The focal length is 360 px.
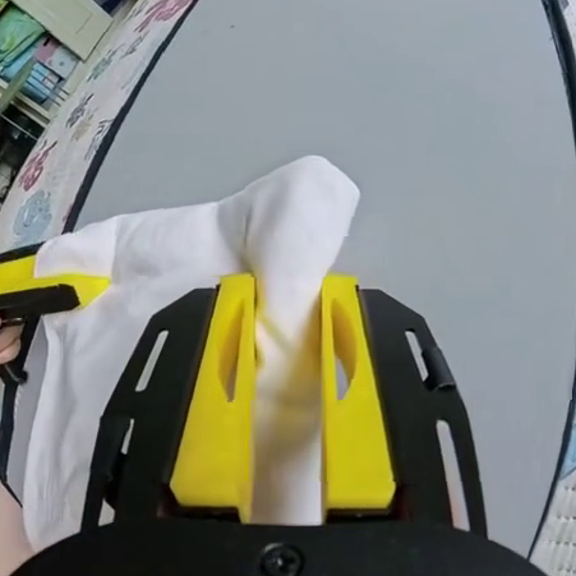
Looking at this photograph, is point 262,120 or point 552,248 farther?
point 262,120

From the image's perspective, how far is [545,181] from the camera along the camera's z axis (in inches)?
6.82

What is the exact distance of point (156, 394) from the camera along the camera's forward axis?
77 mm

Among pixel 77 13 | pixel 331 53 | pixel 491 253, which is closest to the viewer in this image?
pixel 491 253

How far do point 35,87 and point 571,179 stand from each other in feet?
10.08

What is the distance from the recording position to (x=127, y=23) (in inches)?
31.36

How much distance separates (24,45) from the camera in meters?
1.79

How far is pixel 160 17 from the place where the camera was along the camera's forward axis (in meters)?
0.65

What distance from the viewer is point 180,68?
0.43 metres

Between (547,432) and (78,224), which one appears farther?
(78,224)

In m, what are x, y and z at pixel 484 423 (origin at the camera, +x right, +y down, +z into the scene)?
(0.101, 0.069, 0.160)

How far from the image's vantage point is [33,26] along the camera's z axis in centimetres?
176.6

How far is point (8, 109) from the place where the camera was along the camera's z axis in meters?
1.78

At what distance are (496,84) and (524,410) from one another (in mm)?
209

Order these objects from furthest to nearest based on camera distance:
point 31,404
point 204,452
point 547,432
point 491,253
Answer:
point 31,404 → point 491,253 → point 547,432 → point 204,452

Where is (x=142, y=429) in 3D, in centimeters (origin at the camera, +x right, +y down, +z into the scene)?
(-3.1, 3.0, 6.9)

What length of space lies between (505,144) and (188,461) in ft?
0.77

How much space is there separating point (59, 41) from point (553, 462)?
3.29 meters

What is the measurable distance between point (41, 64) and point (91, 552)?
3.18 m

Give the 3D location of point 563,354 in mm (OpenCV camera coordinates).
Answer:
(141, 34, 150)

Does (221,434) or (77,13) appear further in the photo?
(77,13)

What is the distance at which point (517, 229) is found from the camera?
0.581ft

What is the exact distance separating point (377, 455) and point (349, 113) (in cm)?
24.9
